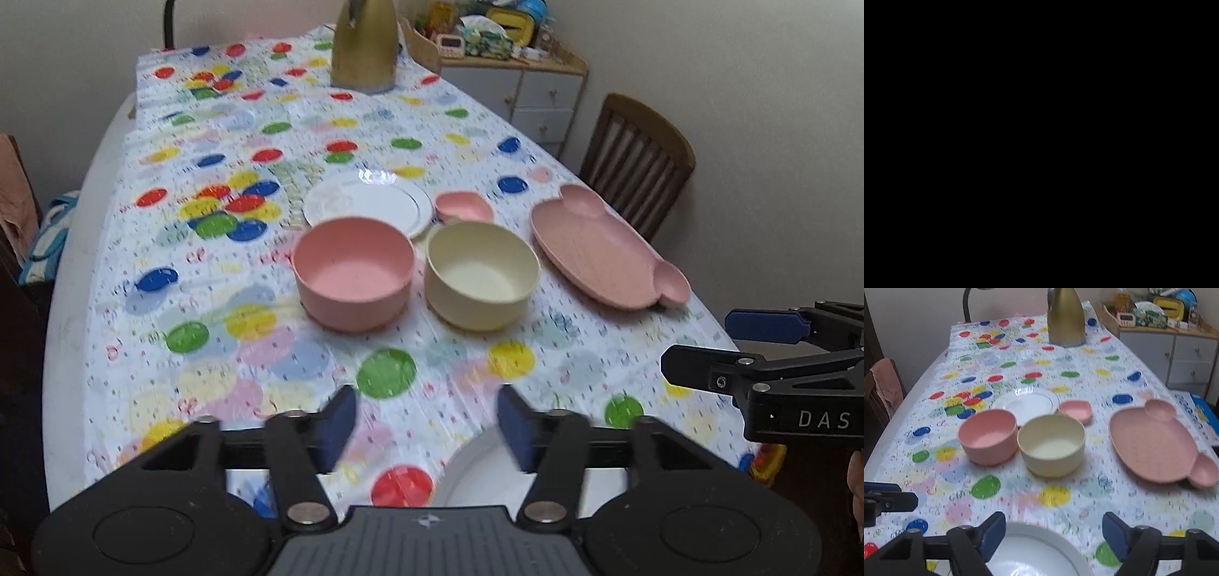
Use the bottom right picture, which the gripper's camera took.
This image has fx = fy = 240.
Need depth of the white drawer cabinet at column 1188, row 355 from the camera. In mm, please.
about 999 mm
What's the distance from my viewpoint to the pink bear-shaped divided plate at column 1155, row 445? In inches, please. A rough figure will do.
about 16 in
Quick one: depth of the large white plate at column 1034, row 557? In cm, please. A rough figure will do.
about 28 cm
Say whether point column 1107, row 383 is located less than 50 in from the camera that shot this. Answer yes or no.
yes
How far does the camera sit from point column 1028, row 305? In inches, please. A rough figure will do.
about 45 in
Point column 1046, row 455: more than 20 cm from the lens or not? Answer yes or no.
yes
